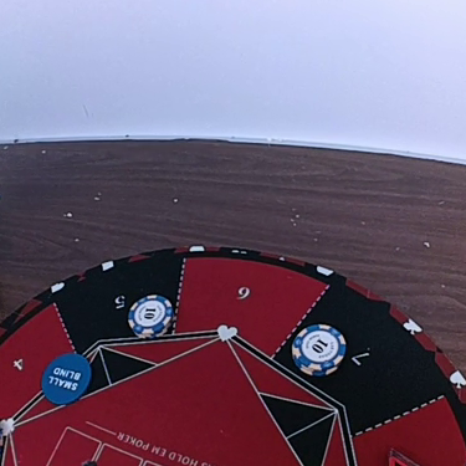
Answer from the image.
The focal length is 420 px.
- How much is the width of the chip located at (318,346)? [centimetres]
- 4.1 centimetres
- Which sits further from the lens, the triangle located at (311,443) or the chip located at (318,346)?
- the chip
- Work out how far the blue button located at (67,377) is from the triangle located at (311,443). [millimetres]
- 204 millimetres
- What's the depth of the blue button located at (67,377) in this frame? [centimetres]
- 31.5 centimetres
